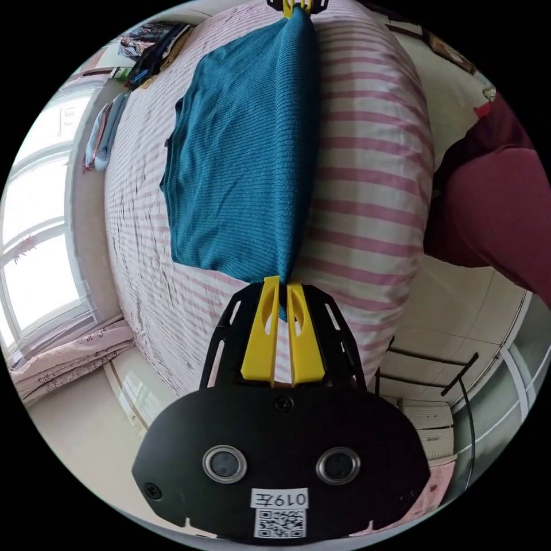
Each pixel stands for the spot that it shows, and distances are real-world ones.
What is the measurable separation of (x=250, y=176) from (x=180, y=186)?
0.190m

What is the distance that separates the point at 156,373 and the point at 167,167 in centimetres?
182.5

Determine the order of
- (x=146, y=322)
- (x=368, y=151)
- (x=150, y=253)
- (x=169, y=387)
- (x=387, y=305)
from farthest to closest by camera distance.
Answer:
1. (x=169, y=387)
2. (x=146, y=322)
3. (x=150, y=253)
4. (x=387, y=305)
5. (x=368, y=151)

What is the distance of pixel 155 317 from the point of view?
0.658m

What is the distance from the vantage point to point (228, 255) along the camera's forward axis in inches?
10.30

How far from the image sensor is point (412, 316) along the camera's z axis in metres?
0.694

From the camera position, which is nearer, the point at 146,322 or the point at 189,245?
the point at 189,245

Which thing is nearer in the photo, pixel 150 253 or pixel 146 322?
pixel 150 253

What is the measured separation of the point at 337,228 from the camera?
17.9cm

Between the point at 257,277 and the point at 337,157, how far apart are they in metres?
0.193

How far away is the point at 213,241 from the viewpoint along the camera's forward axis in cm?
27.5

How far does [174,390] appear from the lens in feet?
3.346

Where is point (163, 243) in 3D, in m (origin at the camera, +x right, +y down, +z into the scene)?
(-0.352, -0.112, 0.412)

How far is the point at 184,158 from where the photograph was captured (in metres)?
0.241

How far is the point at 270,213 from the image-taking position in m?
0.201

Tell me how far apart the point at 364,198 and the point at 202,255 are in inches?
11.56

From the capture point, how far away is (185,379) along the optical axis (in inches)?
29.67

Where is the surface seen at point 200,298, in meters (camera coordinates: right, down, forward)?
(-0.200, 0.047, 0.383)

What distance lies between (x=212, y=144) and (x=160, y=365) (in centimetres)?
148.2

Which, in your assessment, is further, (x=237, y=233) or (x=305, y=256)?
(x=237, y=233)

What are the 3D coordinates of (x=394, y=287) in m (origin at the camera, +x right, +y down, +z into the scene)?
(0.146, 0.010, 0.172)

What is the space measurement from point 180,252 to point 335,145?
358 mm

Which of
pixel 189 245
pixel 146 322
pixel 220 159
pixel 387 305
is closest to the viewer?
pixel 387 305
